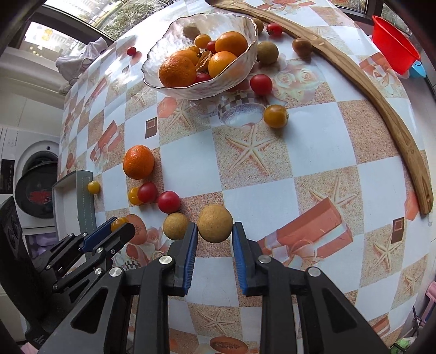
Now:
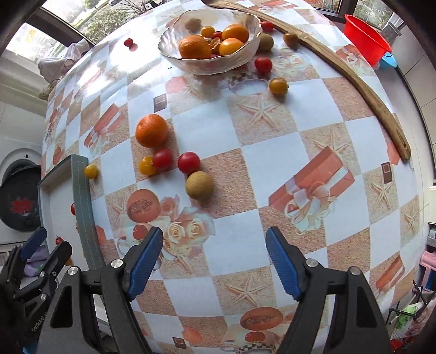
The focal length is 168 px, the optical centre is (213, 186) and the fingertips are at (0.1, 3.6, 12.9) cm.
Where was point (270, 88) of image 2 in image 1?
[265, 119]
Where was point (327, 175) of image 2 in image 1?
[318, 234]
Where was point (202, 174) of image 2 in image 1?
[178, 217]
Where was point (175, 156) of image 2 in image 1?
[160, 190]
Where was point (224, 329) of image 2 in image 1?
[196, 344]
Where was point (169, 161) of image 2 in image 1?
[154, 195]
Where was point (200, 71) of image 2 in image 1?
[187, 96]
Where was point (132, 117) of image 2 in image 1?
[127, 140]
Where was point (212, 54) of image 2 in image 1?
[200, 74]
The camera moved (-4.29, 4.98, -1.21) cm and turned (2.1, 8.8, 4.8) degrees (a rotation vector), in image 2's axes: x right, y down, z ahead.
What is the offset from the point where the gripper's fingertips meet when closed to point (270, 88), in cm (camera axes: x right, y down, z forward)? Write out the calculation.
Same point in image 1: (265, 119)
Lens distortion: too large to triangulate
Depth ~ 15.0 cm
Right of the camera ~ 6.1 cm
Down from the camera ~ -10.5 cm
Offset = (right, down, depth) - fingertips = (6.1, -10.5, 15.0) - (0.1, 3.6, 12.9) = (6.0, -14.1, 2.1) cm
Between the fingers? no
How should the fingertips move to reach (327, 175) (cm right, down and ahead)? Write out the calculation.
Same point in image 1: (318, 234)
Lens distortion: too large to triangulate
Depth ~ 14.4 cm
Right of the camera ~ 11.7 cm
Down from the camera ~ -1.1 cm
Offset = (right, down, depth) - fingertips = (11.7, -1.1, 14.4) - (0.1, 3.6, 12.9) = (11.6, -4.7, 1.5) cm
Between the fingers? no
